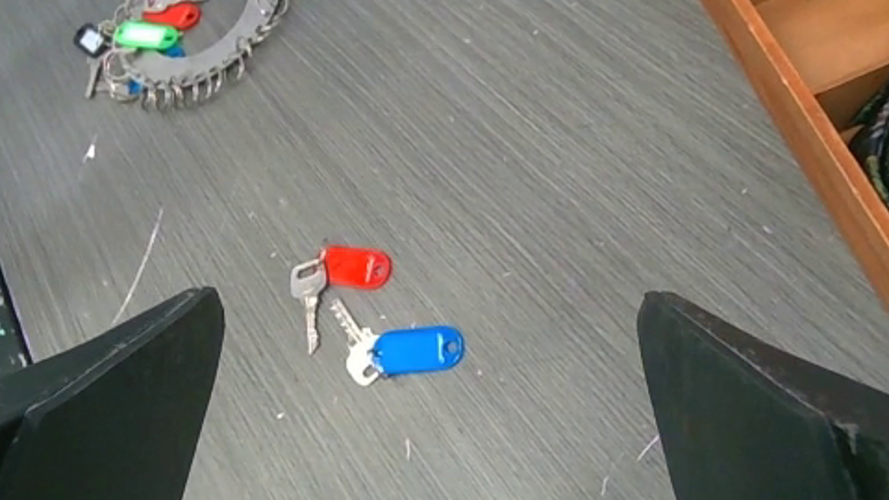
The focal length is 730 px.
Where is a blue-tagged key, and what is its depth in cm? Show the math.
Pixel: (408, 350)
Edge pixels: (372, 355), (463, 346)
Size in pixels = sqrt((463 - 372)^2 + (355 - 346)^2) = 91 px
Real size ≈ 4.7 cm
Depth = focal length * real size / size in pixels = 730 * 4.7 / 91 = 37.7 cm
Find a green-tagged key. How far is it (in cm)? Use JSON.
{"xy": [149, 36], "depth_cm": 53.7}
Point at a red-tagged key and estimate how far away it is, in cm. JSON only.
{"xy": [356, 267], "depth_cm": 40.1}
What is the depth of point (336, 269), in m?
0.406
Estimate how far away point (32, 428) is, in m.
0.082
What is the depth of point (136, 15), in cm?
56.4
